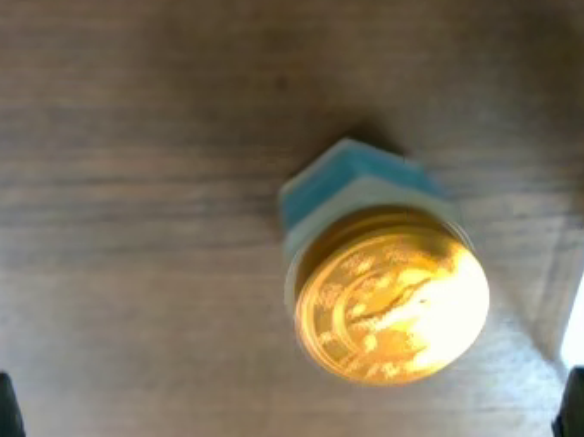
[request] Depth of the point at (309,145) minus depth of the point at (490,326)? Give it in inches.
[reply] Approximately -1.2 inches.
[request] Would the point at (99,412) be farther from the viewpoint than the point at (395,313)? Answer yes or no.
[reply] yes
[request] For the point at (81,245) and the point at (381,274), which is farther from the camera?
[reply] The point at (81,245) is further.
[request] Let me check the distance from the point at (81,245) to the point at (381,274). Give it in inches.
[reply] Somewhere around 3.7 inches.
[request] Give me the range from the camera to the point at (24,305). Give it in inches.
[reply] 6.6 inches from the camera.
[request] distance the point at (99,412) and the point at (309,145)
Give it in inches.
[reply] Around 4.5 inches, point to point.
